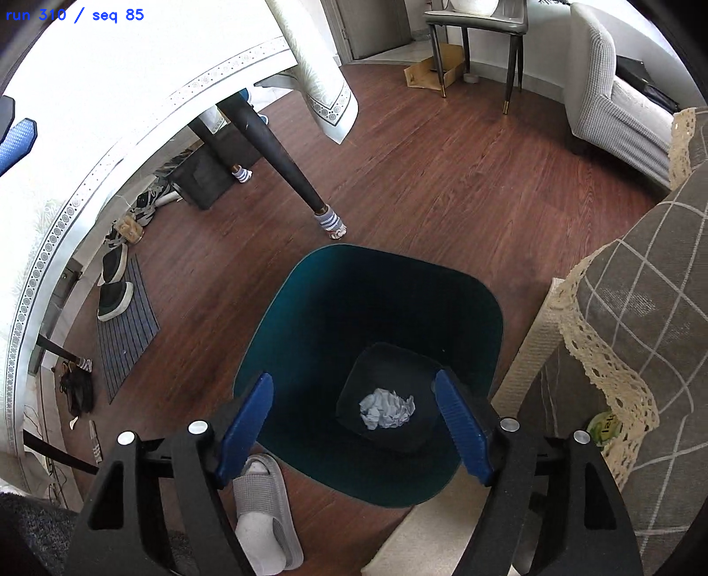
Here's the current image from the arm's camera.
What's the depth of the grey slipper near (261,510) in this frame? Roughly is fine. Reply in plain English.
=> Roughly 36 centimetres from the viewpoint.
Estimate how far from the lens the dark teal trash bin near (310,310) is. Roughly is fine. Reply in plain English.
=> Roughly 33 centimetres.
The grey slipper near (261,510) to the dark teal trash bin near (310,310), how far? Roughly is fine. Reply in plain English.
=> That's roughly 38 centimetres.
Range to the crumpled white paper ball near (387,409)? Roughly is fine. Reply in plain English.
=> That's 45 centimetres.
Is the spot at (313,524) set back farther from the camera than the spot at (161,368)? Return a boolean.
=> false
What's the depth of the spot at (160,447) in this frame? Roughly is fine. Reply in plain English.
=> Maybe 6 centimetres.
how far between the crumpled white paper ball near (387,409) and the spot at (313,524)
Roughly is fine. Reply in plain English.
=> Around 28 centimetres.
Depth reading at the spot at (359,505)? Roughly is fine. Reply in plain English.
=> I'd estimate 39 centimetres.
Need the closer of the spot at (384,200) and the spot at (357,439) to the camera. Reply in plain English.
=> The spot at (357,439) is closer.
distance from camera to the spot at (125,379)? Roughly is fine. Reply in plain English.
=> I'd estimate 64 centimetres.
